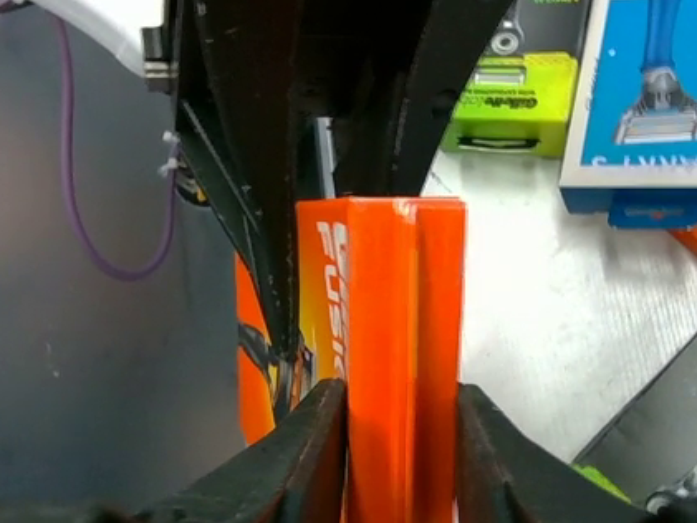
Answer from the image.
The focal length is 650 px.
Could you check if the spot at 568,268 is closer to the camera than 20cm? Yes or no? No
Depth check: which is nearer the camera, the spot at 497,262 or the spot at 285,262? spot at 285,262
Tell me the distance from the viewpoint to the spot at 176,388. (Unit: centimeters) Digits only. 51.5
